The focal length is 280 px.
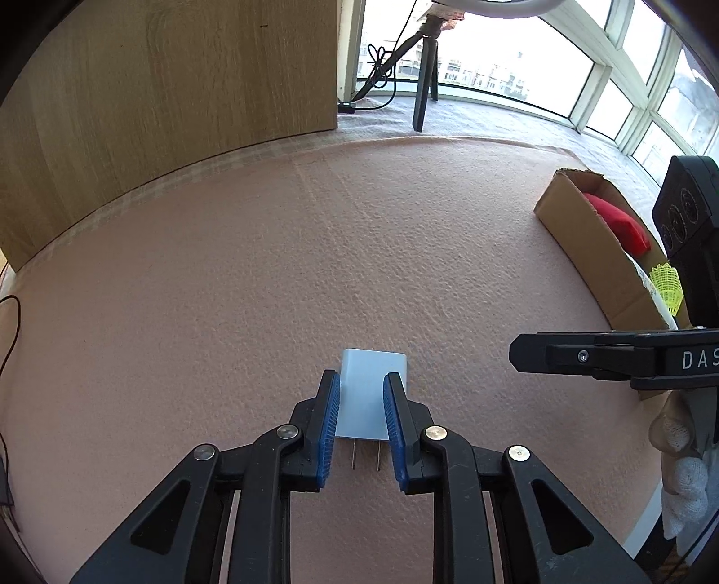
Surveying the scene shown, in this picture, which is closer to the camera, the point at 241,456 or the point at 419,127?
the point at 241,456

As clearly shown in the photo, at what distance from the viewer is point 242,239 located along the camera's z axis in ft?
0.649

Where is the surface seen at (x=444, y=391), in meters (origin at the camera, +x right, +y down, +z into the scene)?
(0.050, 0.052, 0.157)

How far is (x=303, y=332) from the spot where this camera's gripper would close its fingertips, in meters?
0.054

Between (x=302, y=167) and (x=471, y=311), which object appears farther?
(x=302, y=167)

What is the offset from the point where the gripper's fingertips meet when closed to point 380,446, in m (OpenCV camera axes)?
(0.011, 0.042, 0.008)

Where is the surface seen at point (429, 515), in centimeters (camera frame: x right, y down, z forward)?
(3.9, 11.7, 12.0)

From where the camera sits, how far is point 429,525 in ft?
0.382

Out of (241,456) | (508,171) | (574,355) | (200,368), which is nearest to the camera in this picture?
(241,456)

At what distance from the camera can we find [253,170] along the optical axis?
9.55 inches

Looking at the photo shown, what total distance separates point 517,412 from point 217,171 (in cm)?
34.8

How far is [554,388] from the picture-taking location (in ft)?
0.532

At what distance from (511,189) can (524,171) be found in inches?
3.09

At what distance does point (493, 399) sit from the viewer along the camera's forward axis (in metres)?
0.157

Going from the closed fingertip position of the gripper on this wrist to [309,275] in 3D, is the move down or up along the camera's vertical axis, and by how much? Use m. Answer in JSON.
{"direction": "up", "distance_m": 0.056}

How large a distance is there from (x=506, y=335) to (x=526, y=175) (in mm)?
269

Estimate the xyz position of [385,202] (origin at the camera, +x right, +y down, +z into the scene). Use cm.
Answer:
(2.1, -9.1, 23.1)

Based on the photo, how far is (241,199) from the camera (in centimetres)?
22.0

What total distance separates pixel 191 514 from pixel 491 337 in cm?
19.1

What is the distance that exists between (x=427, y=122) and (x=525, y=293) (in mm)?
306

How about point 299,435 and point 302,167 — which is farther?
point 302,167

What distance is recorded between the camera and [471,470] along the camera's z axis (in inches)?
2.40

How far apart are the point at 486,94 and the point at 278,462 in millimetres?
758

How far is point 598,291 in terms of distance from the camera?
20.2 cm

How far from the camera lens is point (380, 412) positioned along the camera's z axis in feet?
0.420

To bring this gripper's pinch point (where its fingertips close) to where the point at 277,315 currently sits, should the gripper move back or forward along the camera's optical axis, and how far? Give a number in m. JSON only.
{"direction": "forward", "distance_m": 0.040}

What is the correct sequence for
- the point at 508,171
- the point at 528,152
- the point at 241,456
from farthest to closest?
1. the point at 528,152
2. the point at 508,171
3. the point at 241,456
